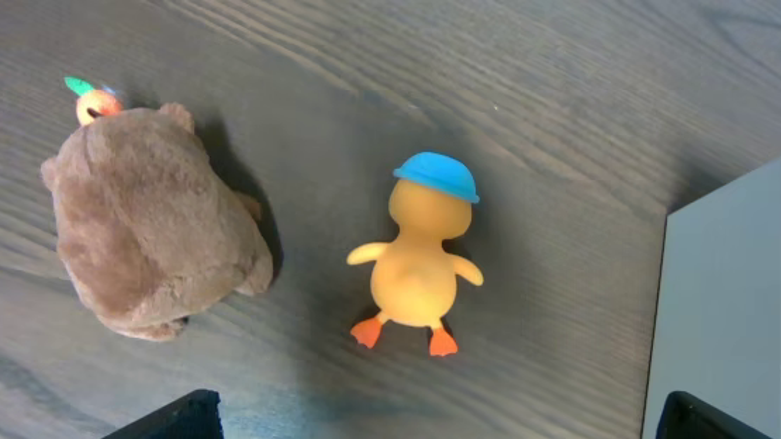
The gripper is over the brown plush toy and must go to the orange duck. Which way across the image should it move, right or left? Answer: right
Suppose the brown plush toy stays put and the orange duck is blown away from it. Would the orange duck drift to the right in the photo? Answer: yes
